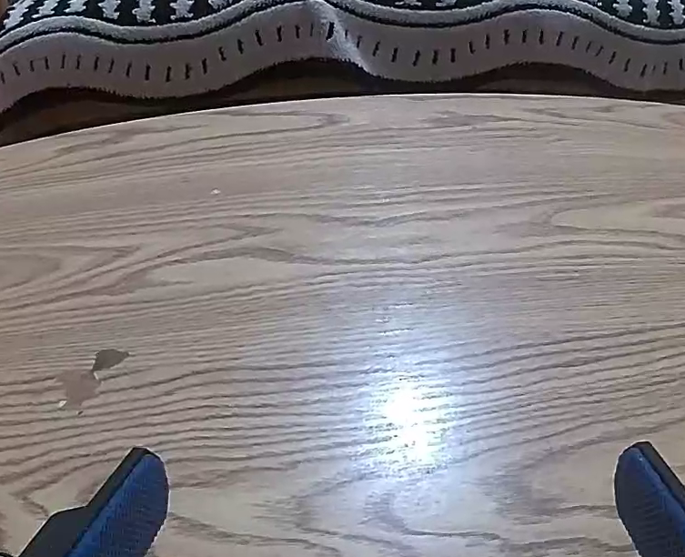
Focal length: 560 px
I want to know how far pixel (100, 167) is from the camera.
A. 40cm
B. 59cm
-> A.
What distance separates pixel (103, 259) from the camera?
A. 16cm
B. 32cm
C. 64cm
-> B.
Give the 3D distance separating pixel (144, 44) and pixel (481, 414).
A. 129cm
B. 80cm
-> B.
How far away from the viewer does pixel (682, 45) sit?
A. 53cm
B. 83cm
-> B.
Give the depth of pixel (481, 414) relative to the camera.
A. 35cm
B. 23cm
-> B.
